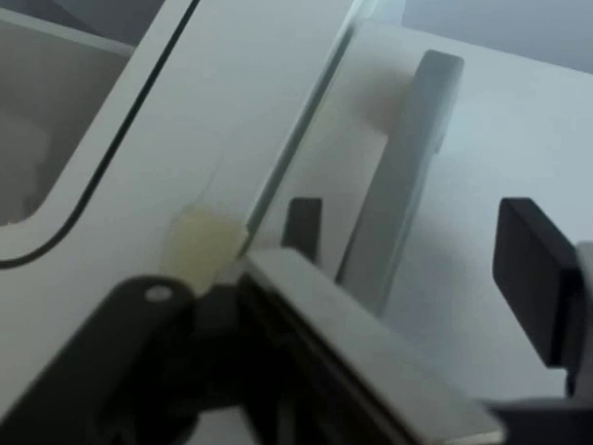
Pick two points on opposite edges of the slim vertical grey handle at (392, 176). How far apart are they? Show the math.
Real span ≈ 1.4 cm
Edge pixels: (375, 171), (423, 187)
Span in the image = √((423 - 375)² + (187 - 171)²) = 51 px
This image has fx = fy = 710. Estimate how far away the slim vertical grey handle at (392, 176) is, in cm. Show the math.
Distance from the camera = focal length × real span / span in the image = 710 × 1.4 / 51 = 19.5 cm
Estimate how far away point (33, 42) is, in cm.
25.4
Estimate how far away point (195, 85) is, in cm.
22.4
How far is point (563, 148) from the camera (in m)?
0.223
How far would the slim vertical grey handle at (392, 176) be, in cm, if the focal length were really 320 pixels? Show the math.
Distance from the camera = focal length × real span / span in the image = 320 × 1.4 / 51 = 8.8 cm
